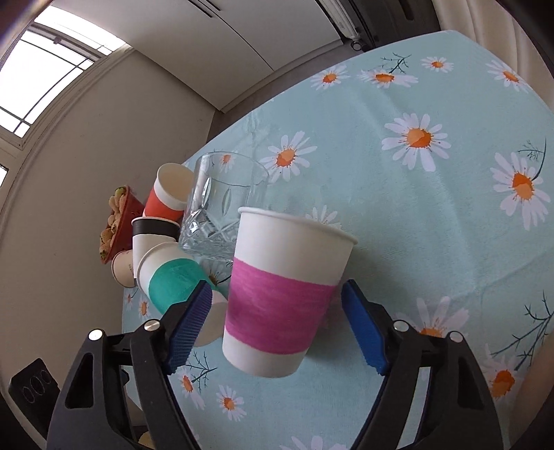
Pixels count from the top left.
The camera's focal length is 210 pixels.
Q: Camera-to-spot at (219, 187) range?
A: 160 millimetres
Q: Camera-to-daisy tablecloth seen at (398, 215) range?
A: 129 millimetres
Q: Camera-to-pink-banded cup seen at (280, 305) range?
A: 98 millimetres
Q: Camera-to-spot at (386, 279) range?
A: 122 millimetres
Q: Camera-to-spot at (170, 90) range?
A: 1029 millimetres
